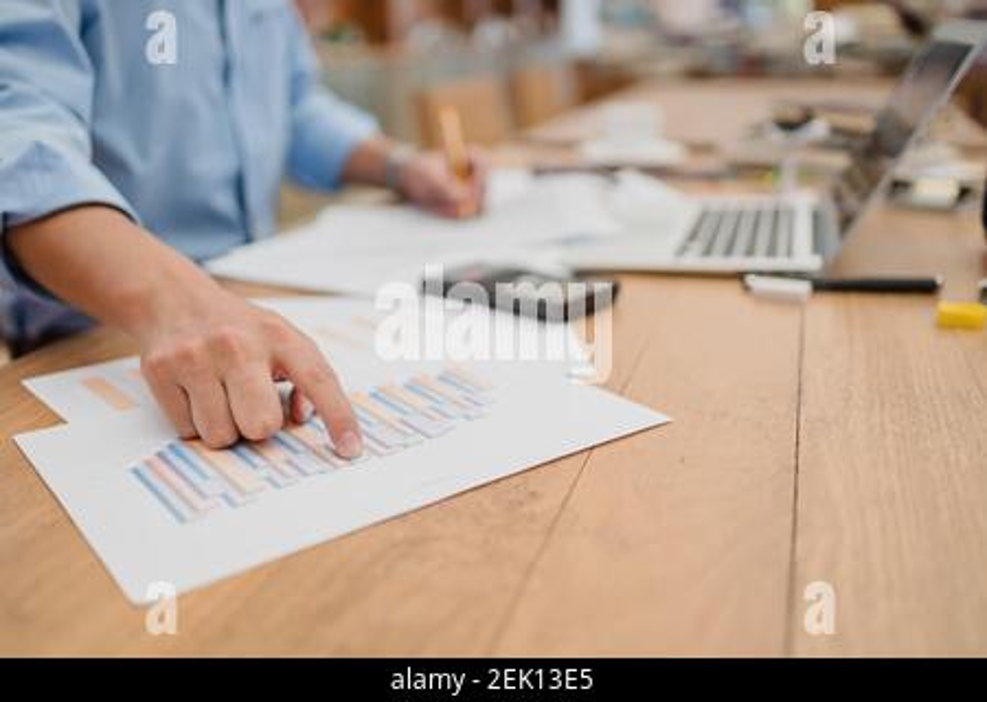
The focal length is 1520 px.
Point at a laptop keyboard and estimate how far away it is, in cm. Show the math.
Location: (742, 233)
Edges: (683, 242), (792, 227)
Span in the image = √((792 - 683)² + (242 - 227)²) = 110 px
True span ≈ 8.4 cm
Distance = focal length × true span / span in the image = 1520 × 8.4 / 110 = 116.1 cm
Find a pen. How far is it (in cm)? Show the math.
Location: (836, 286)
Edges: (746, 286), (942, 286)
Span in the image = 942 - 746 = 196 px
True span ≈ 13.0 cm
Distance = focal length × true span / span in the image = 1520 × 13.0 / 196 = 100.8 cm
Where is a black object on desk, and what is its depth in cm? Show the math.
Location: (523, 290)
Edges: (422, 281), (615, 299)
Span in the image = √((615 - 422)² + (299 - 281)²) = 194 px
True span ≈ 12.7 cm
Distance = focal length × true span / span in the image = 1520 × 12.7 / 194 = 99.5 cm
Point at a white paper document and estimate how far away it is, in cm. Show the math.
Location: (301, 472)
Edges: (73, 516), (661, 415)
Span in the image = √((661 - 73)² + (516 - 415)²) = 597 px
True span ≈ 30.5 cm
Distance = focal length × true span / span in the image = 1520 × 30.5 / 597 = 77.7 cm
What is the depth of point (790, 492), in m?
0.76
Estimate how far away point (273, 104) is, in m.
1.27
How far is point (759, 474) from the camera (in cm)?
77.7
